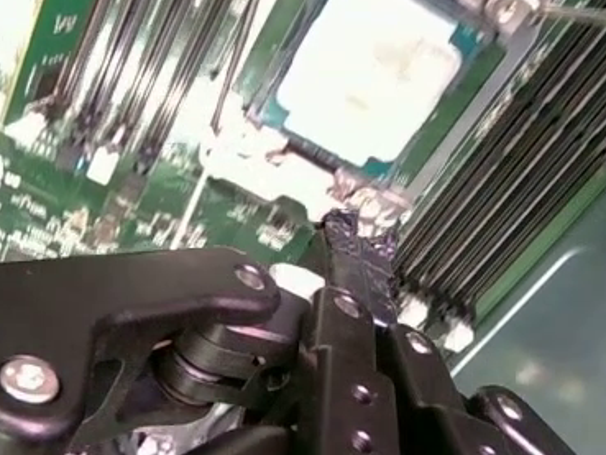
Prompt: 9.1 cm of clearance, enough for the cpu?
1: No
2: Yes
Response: 2: Yes

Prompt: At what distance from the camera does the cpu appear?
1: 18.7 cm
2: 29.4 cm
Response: 1: 18.7 cm

